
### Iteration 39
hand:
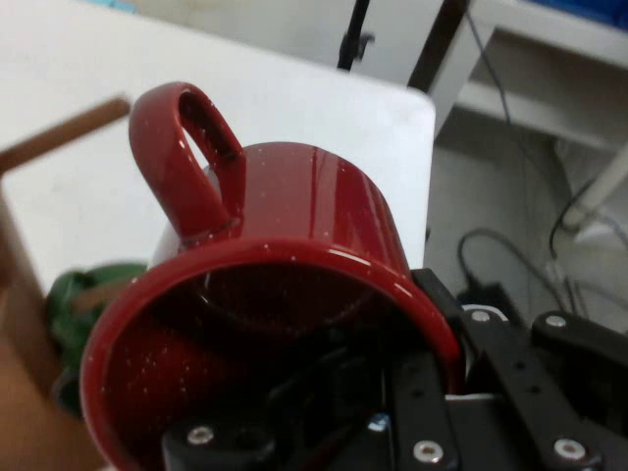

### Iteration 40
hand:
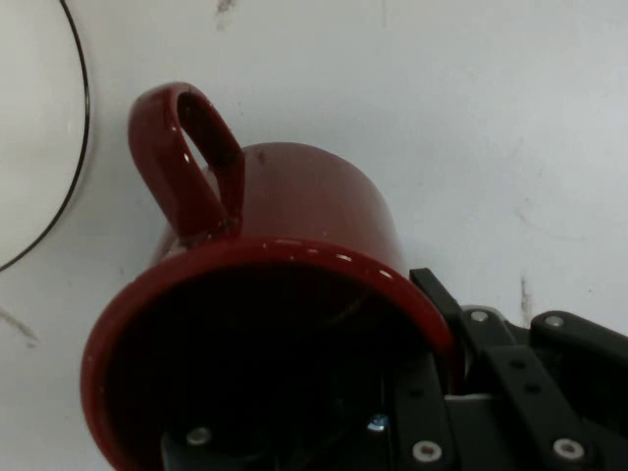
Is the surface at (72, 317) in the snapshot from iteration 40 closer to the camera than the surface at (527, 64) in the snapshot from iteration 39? yes
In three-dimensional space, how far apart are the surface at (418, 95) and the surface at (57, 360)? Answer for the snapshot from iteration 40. 0.8ft
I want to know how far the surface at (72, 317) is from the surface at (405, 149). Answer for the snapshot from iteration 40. 0.6ft
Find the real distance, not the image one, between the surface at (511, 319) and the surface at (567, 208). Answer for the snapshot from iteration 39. 1.1ft
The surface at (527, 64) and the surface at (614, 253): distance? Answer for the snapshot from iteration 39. 1.6ft
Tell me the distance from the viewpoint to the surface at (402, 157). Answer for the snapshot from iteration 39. 2.1ft
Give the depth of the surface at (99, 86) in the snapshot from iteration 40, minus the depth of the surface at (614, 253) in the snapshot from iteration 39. -3.5ft
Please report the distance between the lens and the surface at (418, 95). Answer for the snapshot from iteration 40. 0.9ft
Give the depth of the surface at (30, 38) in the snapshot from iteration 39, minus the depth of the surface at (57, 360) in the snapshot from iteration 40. 1.1ft
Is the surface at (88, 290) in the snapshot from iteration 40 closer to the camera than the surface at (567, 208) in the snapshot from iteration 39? yes
